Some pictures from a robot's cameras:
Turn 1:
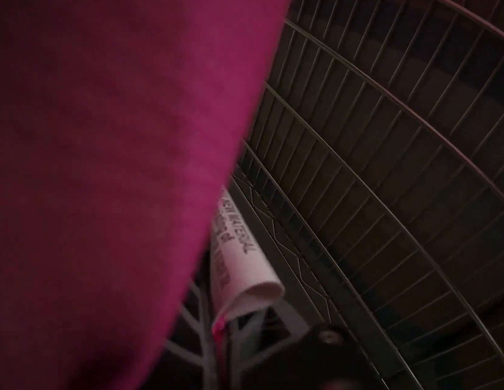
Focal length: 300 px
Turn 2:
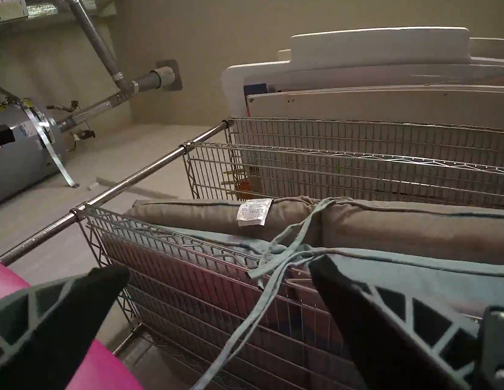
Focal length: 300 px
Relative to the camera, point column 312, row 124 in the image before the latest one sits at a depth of 31 cm.
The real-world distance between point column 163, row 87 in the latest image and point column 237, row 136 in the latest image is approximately 204 cm.
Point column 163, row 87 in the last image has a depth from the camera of 279 cm.
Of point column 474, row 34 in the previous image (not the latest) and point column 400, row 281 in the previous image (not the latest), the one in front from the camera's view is point column 474, row 34 in the previous image (not the latest).
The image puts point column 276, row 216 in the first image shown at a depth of 40 cm.
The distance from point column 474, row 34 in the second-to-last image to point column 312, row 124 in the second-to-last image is 16 cm.
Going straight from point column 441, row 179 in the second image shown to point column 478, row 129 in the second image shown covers 19 cm.
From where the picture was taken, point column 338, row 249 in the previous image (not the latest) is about 32 cm away.
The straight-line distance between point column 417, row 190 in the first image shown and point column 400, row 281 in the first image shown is 9 cm.
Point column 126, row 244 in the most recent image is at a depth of 60 cm.
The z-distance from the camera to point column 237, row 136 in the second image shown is 111 cm.
